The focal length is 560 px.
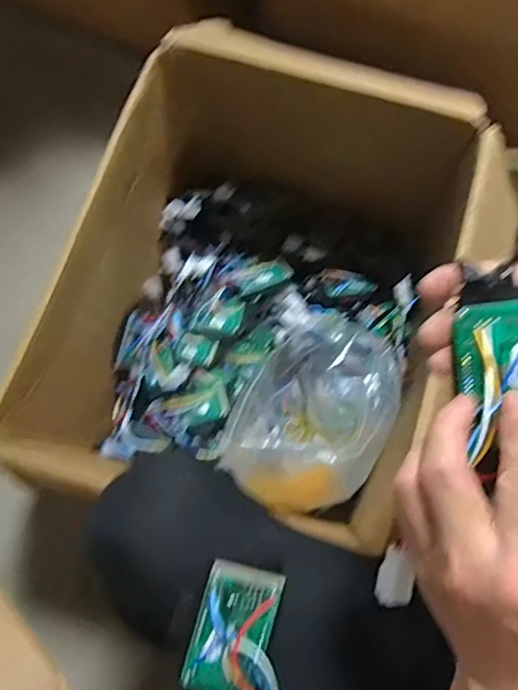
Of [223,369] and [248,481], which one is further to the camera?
[223,369]

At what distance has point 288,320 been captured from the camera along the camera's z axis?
0.826 meters

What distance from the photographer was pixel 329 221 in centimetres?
95.6

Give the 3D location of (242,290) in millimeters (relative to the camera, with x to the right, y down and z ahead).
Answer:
(-26, -87, 877)

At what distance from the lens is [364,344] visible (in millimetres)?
776

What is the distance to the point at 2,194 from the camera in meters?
1.139

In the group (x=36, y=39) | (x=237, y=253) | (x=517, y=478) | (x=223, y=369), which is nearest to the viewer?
(x=517, y=478)

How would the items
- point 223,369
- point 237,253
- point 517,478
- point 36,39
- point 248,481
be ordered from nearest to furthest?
point 517,478 → point 248,481 → point 223,369 → point 237,253 → point 36,39

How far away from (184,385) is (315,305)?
0.746 feet

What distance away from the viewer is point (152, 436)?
80.8 centimetres

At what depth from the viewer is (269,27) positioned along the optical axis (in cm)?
113.4

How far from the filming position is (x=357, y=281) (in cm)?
84.6

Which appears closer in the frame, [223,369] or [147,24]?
[223,369]

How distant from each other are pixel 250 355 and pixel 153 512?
37.4 centimetres

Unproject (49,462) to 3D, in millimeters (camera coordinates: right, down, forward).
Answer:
(-204, 114, 569)

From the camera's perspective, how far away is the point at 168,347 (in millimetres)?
843

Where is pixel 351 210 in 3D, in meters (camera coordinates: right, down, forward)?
(0.157, -0.228, 0.927)

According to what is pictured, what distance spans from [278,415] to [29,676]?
415 millimetres

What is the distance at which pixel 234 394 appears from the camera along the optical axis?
0.819 m

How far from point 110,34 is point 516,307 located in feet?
3.631

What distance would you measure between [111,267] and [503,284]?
1.936ft

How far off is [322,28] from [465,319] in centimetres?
73.7
